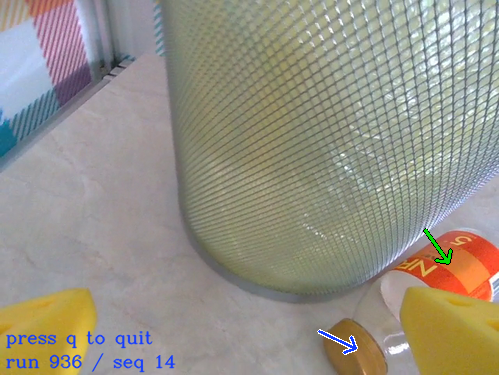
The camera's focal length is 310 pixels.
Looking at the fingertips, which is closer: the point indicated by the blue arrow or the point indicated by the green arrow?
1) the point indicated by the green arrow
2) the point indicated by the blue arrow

2

